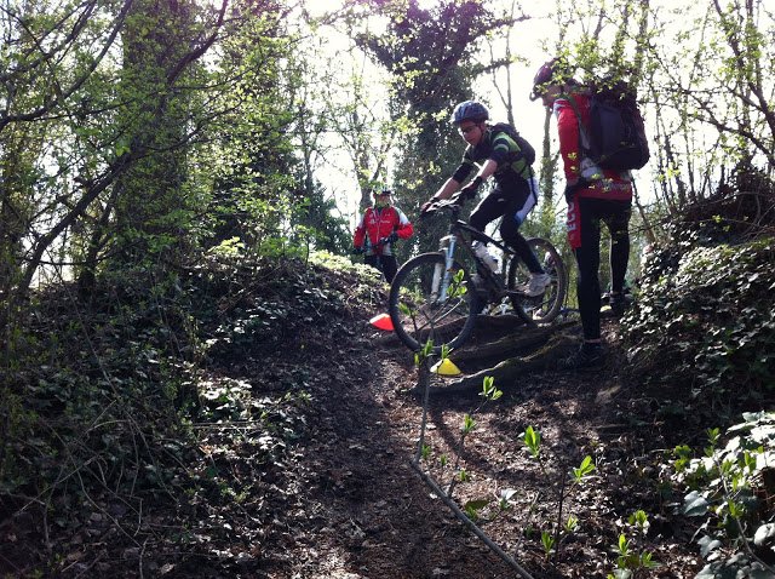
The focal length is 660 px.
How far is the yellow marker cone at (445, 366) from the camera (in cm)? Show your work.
Edges: (430, 370), (460, 370)
Physical span ≈ 19.2 cm
Span in pixels = 460 − 430 = 30 px
Distance = focal length × physical span ÷ span in pixels = 660 × 19.2 ÷ 30 = 422.4 cm
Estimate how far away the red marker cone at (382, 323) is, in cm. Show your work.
Edges: (369, 322), (392, 322)
Physical span ≈ 23.8 cm
Span in pixels = 392 − 369 = 23 px
Distance = focal length × physical span ÷ span in pixels = 660 × 23.8 ÷ 23 = 683.0 cm
